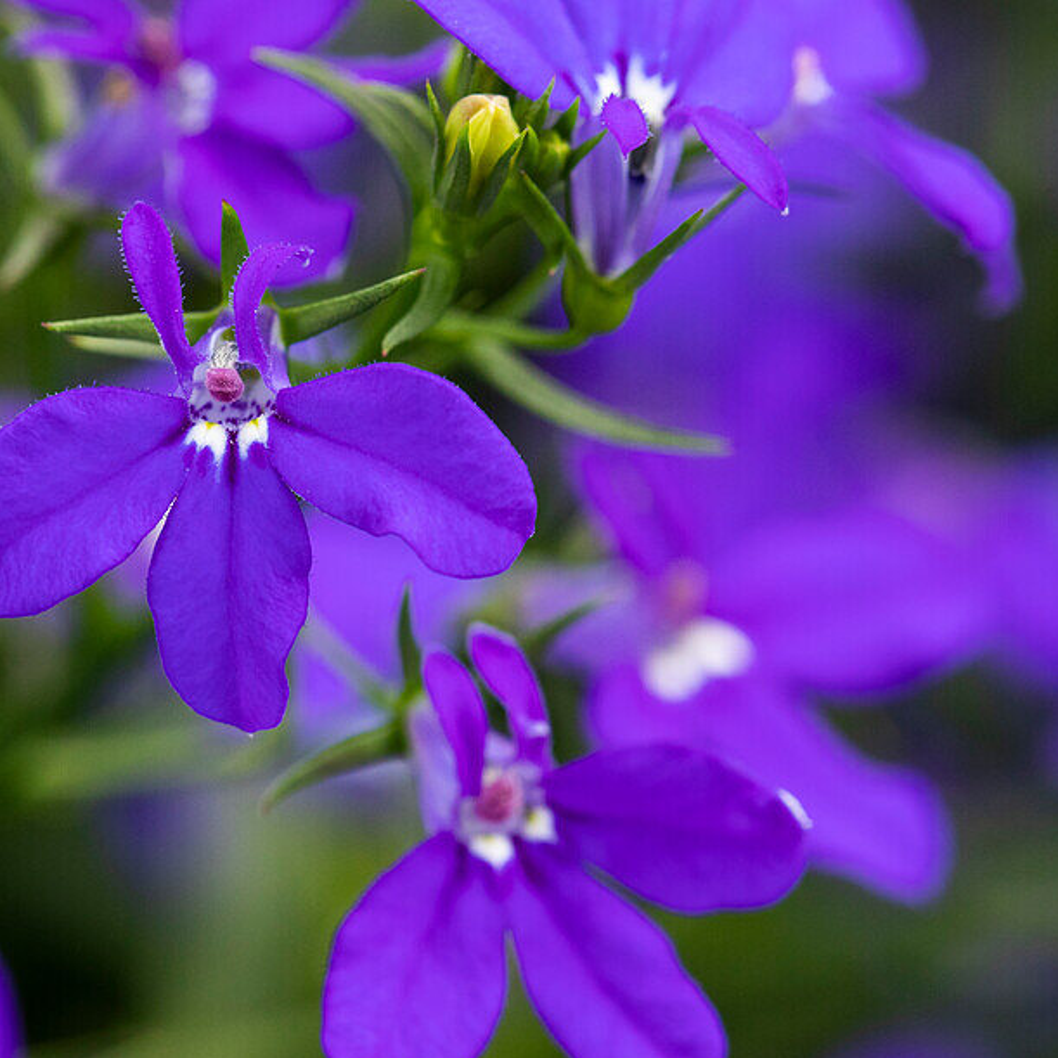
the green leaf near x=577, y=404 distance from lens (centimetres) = 8.4
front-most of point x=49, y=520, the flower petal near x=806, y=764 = point x=49, y=520
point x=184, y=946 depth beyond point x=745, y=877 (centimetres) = 5.9
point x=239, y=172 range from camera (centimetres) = 8.6
